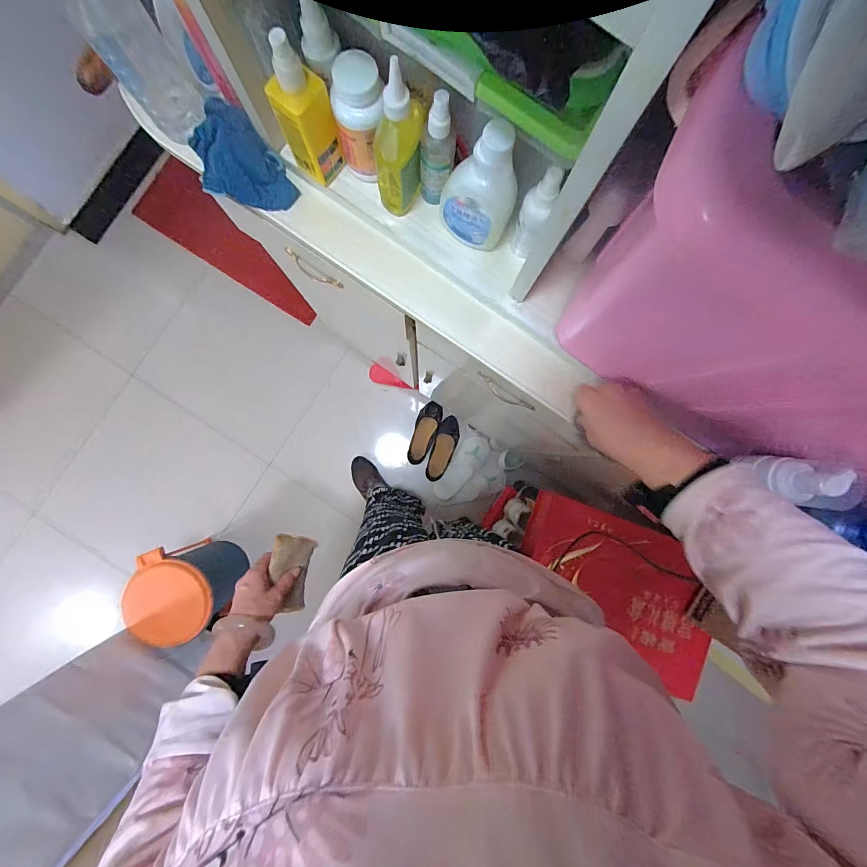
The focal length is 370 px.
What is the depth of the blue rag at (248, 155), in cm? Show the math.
Edge pixels: (206, 99), (289, 209)
True size ≈ 17.6 cm
Size in pixels = sqrt((289 - 206)^2 + (209 - 99)^2) = 138 px
Depth = focal length * true size / size in pixels = 370 * 17.6 / 138 = 47.2 cm
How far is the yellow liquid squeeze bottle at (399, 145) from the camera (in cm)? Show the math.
Edge pixels: (396, 56), (386, 210)
True size ≈ 16.6 cm
Size in pixels = sqrt((396 - 386)^2 + (210 - 56)^2) = 154 px
Depth = focal length * true size / size in pixels = 370 * 16.6 / 154 = 39.9 cm
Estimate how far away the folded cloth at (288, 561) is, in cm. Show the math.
Edge pixels: (297, 536), (281, 612)
True size ≈ 12.4 cm
Size in pixels = sqrt((297 - 281)^2 + (612 - 536)^2) = 78 px
Depth = focal length * true size / size in pixels = 370 * 12.4 / 78 = 58.8 cm
